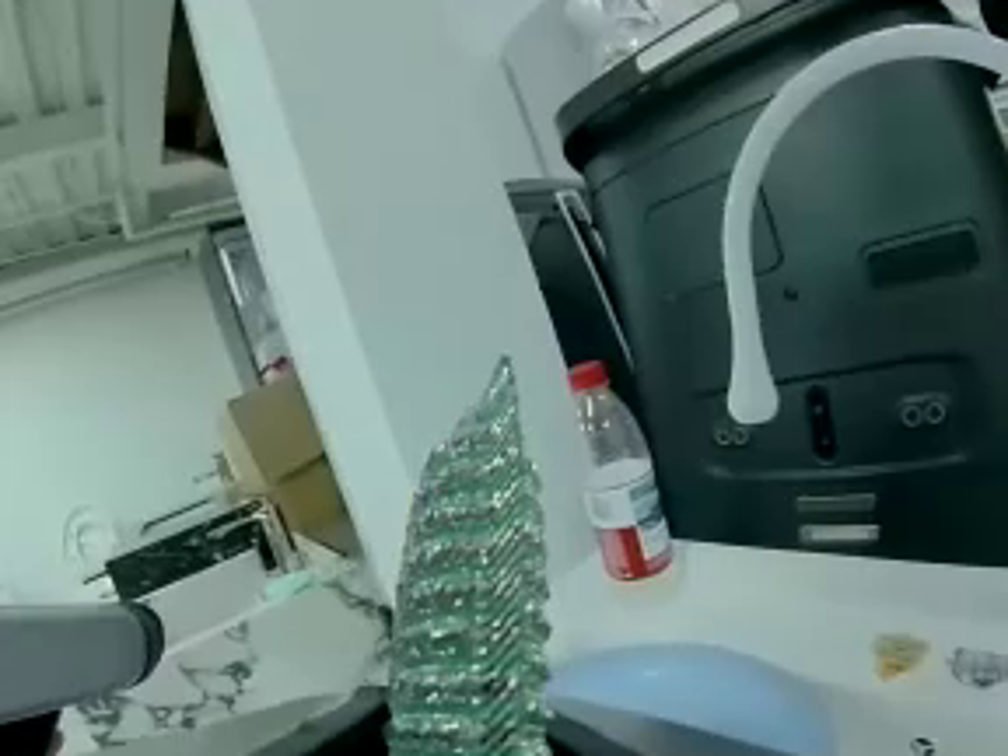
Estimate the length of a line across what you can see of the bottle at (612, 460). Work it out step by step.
True span ≈ 18.7 cm
Endpoints: (589, 366), (642, 577)
Span in the image = √((642 - 589)² + (577 - 366)²) = 218 px
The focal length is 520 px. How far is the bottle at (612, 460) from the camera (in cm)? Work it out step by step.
Distance from the camera = focal length × true span / span in the image = 520 × 18.7 / 218 = 44.6 cm
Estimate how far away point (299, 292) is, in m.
0.585
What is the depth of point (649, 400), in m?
0.737
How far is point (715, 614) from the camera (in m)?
0.400
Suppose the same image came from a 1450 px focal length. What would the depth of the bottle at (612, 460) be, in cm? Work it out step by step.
Distance from the camera = focal length × true span / span in the image = 1450 × 18.7 / 218 = 124.4 cm
